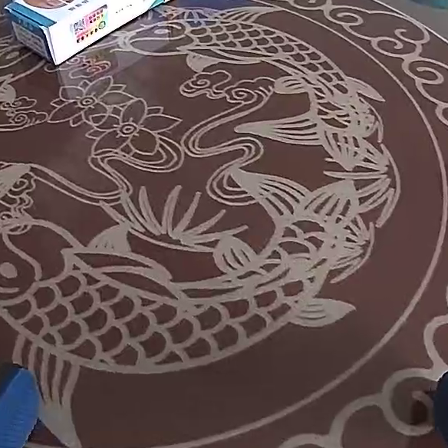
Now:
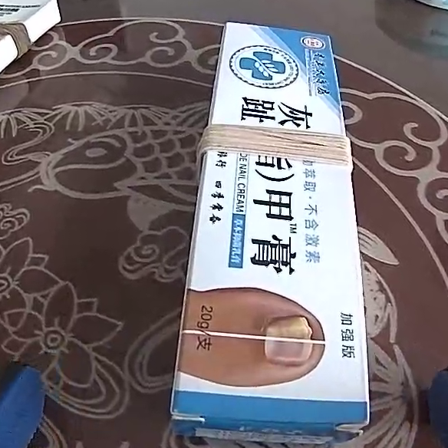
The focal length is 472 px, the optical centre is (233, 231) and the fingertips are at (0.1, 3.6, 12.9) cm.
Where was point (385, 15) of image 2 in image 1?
out of view
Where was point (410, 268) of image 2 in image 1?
[393, 104]
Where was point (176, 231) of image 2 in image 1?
[222, 73]
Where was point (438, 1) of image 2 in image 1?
out of view
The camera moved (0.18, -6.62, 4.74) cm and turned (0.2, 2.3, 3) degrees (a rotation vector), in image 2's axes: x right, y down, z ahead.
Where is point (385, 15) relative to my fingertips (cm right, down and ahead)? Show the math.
In image 1: out of view, so can't triangulate
Depth by eye ≈ 23.4 cm
Right of the camera ≈ 8.5 cm
Down from the camera ≈ -12.1 cm
From the fingertips = (right, down, depth) - fingertips = (8.5, -12.1, 23.4) - (0.1, 3.6, 12.9) = (8.4, -15.7, 10.5) cm
Would the fingertips close on that exact spot? no
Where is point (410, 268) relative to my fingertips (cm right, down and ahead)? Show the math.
In image 1: (393, 104)
Lens distortion: too large to triangulate
Depth by eye ≈ 13.7 cm
Right of the camera ≈ 5.4 cm
Down from the camera ≈ 1.1 cm
From the fingertips = (right, down, depth) - fingertips = (5.4, 1.1, 13.7) - (0.1, 3.6, 12.9) = (5.3, -2.5, 0.8) cm
Would the fingertips close on that exact spot? no
